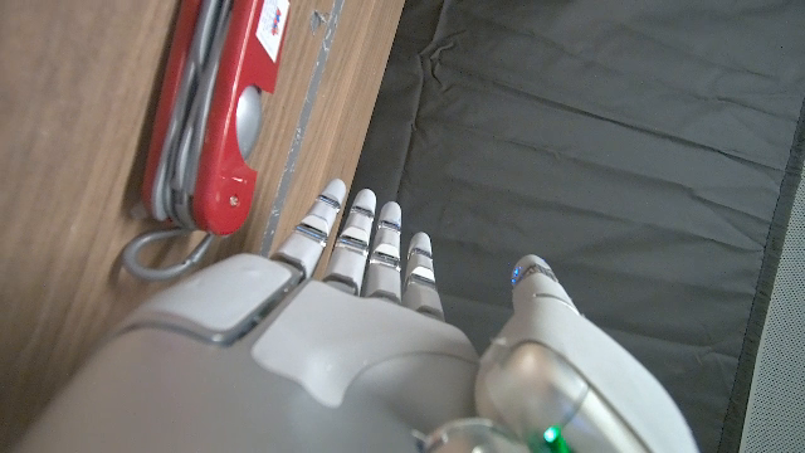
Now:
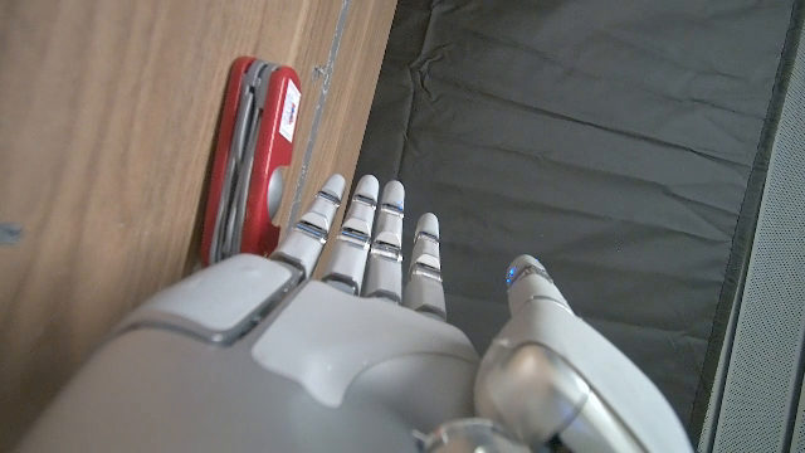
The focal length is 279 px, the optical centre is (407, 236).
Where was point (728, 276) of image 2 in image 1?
[760, 288]
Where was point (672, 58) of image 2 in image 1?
[697, 54]
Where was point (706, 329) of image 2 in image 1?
[735, 345]
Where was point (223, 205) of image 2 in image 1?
[174, 126]
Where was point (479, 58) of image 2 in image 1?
[493, 47]
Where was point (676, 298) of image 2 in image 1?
[702, 311]
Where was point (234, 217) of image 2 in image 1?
[189, 139]
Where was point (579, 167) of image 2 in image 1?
[598, 166]
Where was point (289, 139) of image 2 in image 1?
[272, 55]
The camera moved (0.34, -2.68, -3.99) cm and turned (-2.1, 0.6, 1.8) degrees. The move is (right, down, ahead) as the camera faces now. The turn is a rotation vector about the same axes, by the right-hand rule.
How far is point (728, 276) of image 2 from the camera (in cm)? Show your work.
Match in image 1: (760, 288)
Lens distortion: small
With the camera's turn undone = (760, 288) rotated by (2.1, -0.6, -1.8) degrees = (752, 266)
Shift in x = 752 - 728 = 24 px
Pixels from centre = 752 - 407 = 345 px
Depth = (focal length * move right - pixels from centre * move ahead) / shift = (279 * 0.34 - 345 * (-3.99)) / 24 = (94.86 - (-1376.55)) / 24 = 1471.41 / 24 = 61.3 cm
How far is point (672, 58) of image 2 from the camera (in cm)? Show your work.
Match in image 1: (697, 54)
Lens distortion: small, but non-square pixels can throw off triangulation
Depth ≈ 58.9 cm
